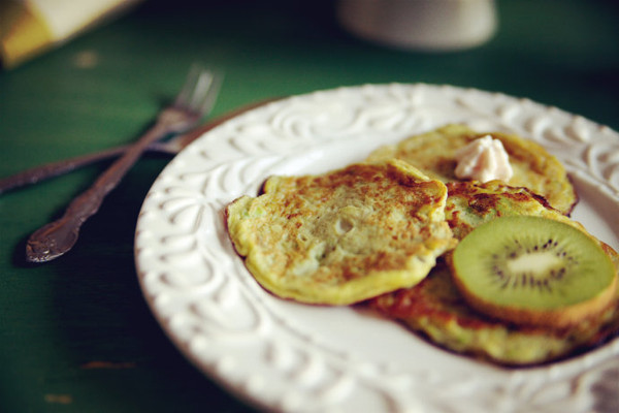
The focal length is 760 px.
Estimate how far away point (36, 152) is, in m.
0.355
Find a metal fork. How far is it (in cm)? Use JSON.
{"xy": [108, 181], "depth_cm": 32.3}
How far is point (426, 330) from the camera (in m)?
0.246
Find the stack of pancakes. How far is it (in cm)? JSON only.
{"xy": [409, 240], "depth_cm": 26.5}
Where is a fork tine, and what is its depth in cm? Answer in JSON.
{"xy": [199, 89], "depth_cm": 41.3}
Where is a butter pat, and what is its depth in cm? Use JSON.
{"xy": [483, 161], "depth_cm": 30.5}
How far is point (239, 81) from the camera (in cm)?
43.3
